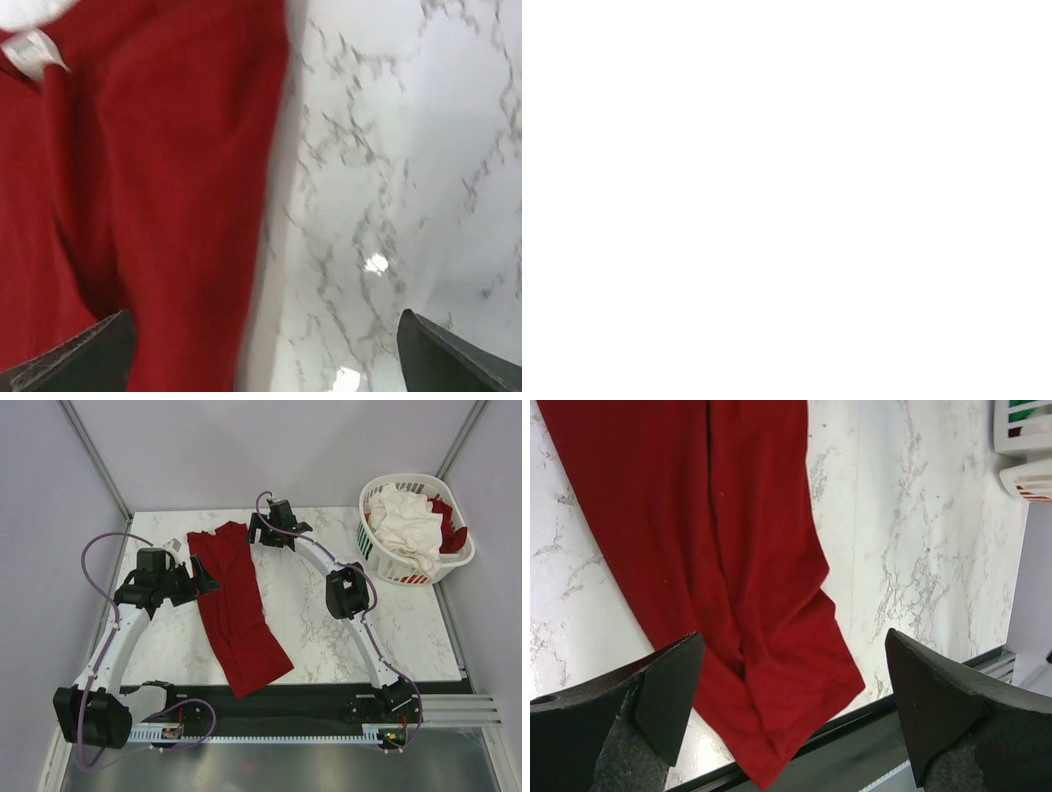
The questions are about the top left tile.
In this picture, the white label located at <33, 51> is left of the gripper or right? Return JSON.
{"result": "left"}
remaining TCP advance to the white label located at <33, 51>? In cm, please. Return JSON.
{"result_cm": 14.0}
